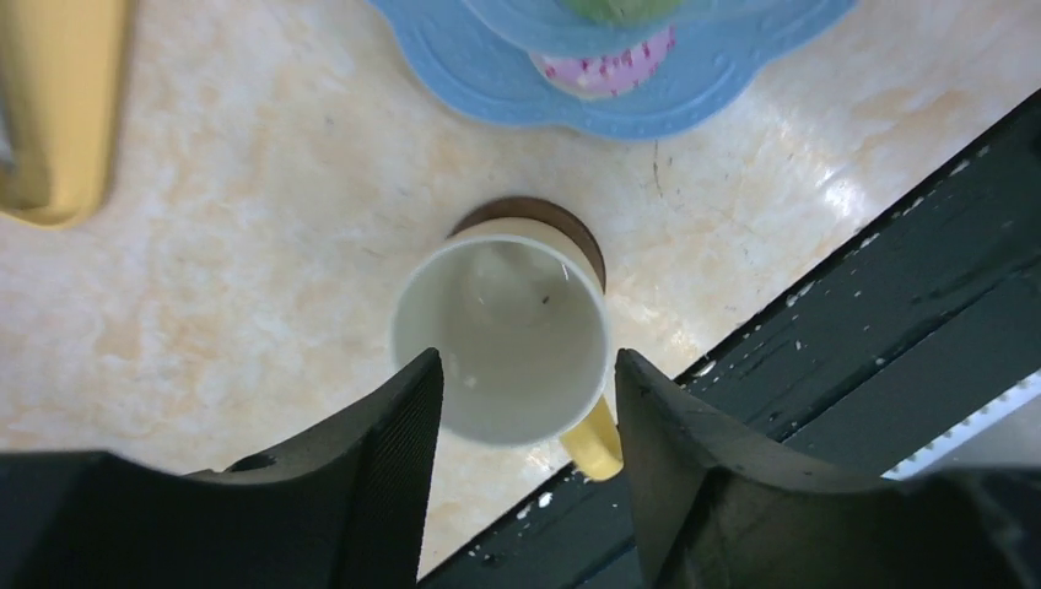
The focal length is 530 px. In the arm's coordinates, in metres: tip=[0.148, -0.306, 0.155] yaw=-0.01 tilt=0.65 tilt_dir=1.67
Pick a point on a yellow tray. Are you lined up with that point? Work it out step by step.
Yellow tray: pixel (63, 36)
Where the gripper would land if lowered vertically: (549, 272)
Error right in the picture ≈ -0.255 m
Error up in the picture ≈ 0.120 m
Picture right, in the arm's axes = (cos(yaw), sin(yaw)) = (cos(-0.01), sin(-0.01)) = (1.000, -0.010)
Picture up, in the arm's axes = (-sin(yaw), cos(yaw)) = (0.010, 1.000)
Move = error right · picture right + error up · picture up = -0.255 · (1.000, -0.010) + 0.120 · (0.010, 1.000) = (-0.254, 0.123) m
Goal = tip + move = (0.148, -0.306) + (-0.254, 0.123) = (-0.106, -0.183) m
Length of the move = √((-0.254)² + 0.123²) = 0.282 m
Lined up (within 0.02 m)? 0.282 ≥ 0.02, so no
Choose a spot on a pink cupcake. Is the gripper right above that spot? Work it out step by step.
Pink cupcake: pixel (594, 79)
Where the gripper would land if lowered vertically: (549, 272)
Error right in the picture ≈ 0.019 m
Error up in the picture ≈ 0.091 m
Picture right, in the arm's axes = (cos(yaw), sin(yaw)) = (cos(-0.01), sin(-0.01)) = (1.000, -0.010)
Picture up, in the arm's axes = (-sin(yaw), cos(yaw)) = (0.010, 1.000)
Move = error right · picture right + error up · picture up = 0.019 · (1.000, -0.010) + 0.091 · (0.010, 1.000) = (0.020, 0.091) m
Goal = tip + move = (0.148, -0.306) + (0.020, 0.091) = (0.168, -0.215) m
Length of the move = √(0.020² + 0.091²) = 0.093 m
Lined up (within 0.02 m)? 0.093 ≥ 0.02, so no
